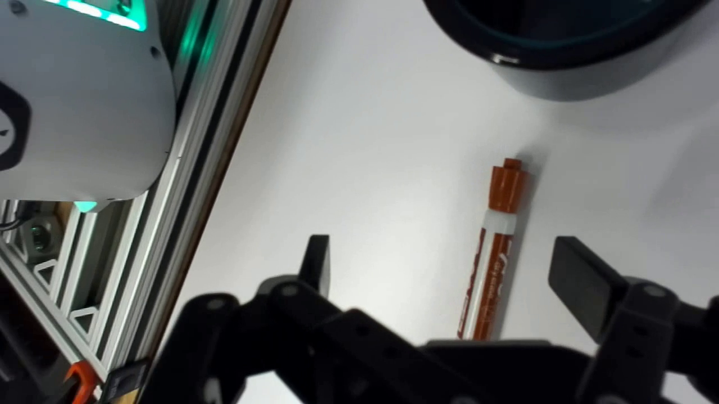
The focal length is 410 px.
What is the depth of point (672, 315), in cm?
10.4
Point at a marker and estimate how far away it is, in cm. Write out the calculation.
Location: (508, 174)
Endpoints: (478, 246), (508, 253)
Size in the image = √((508 - 478)² + (253 - 246)²) = 31 px
Physical size ≈ 1.6 cm
Depth = focal length × physical size / size in the image = 410 × 1.6 / 31 = 21.2 cm
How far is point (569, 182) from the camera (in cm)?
21.6
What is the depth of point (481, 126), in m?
0.235
